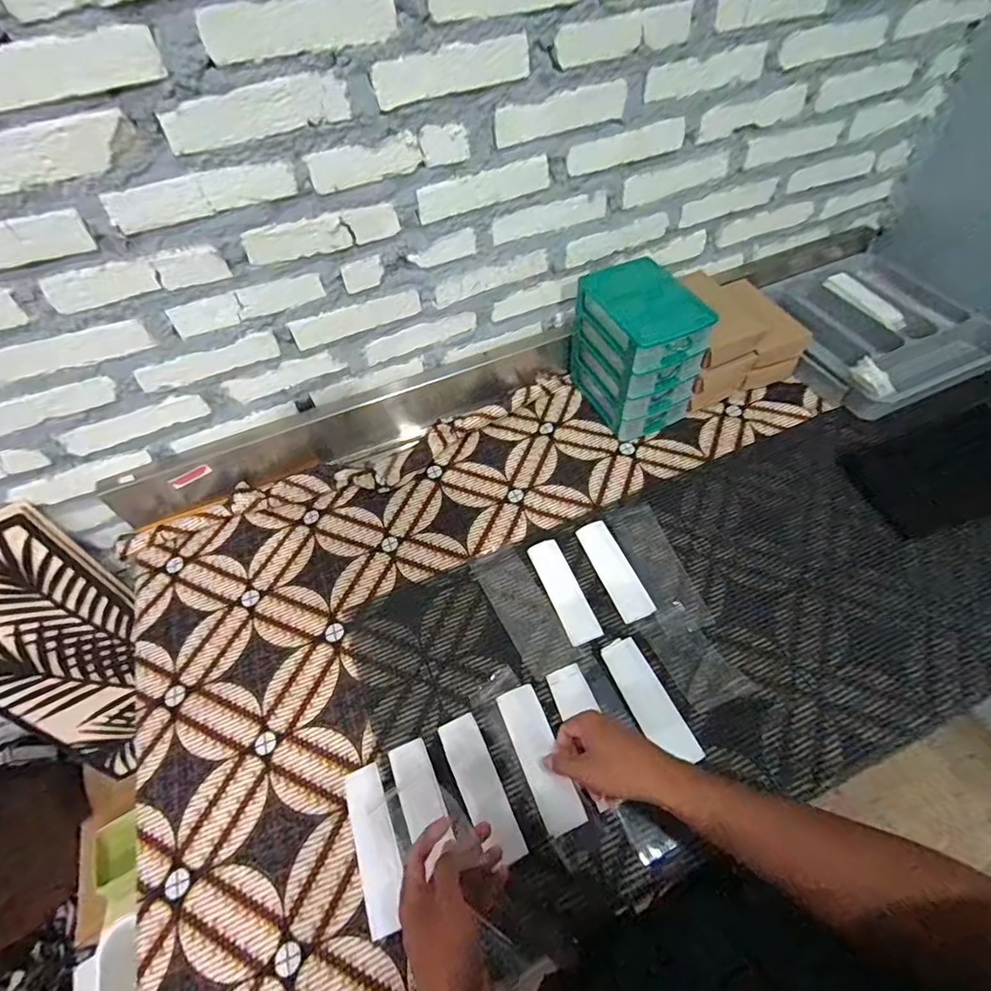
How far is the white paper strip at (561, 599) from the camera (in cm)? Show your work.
Edges: (539, 542), (589, 642)
Actual span ≈ 15.7 cm
Span in pixels = √((589 - 539)² + (642 - 542)²) = 112 px
Focal length ≈ 510 px
Distance = focal length · actual span / span in pixels = 510 · 15.7 / 112 = 71.5 cm
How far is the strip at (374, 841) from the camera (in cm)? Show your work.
Edges: (362, 767), (392, 934)
Actual span ≈ 18.5 cm
Span in pixels = √((392 - 362)² + (934 - 767)²) = 170 px
Distance = focal length · actual span / span in pixels = 510 · 18.5 / 170 = 55.5 cm
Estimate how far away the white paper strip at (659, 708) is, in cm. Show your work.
Edges: (615, 640), (692, 763)
Actual span ≈ 17.6 cm
Span in pixels = √((692 - 615)² + (763 - 640)²) = 145 px
Distance = focal length · actual span / span in pixels = 510 · 17.6 / 145 = 61.9 cm
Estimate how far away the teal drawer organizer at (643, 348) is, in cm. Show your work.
Edges: (643, 257), (643, 438)
Actual span ≈ 30.5 cm
Span in pixels = 438 - 257 = 181 px
Distance = focal length · actual span / span in pixels = 510 · 30.5 / 181 = 85.9 cm
